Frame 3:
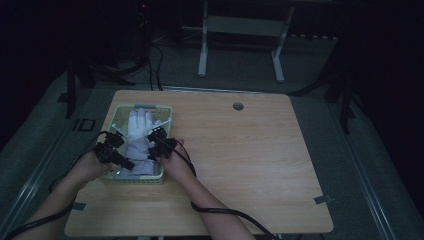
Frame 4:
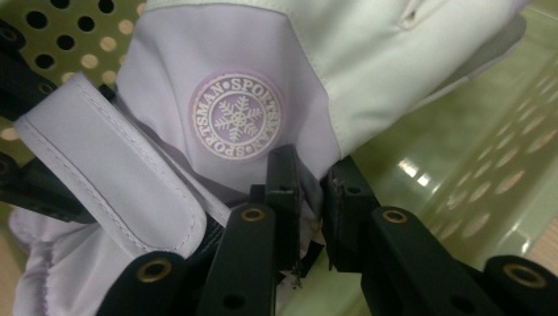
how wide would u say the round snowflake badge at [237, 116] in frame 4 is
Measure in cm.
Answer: 2.9 cm
